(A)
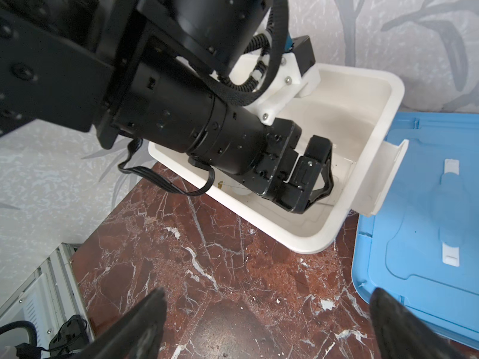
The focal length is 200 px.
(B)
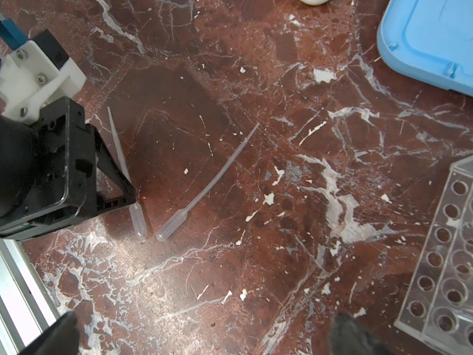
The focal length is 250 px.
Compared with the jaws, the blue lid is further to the right in the image.
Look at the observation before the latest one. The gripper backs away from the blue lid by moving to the left.
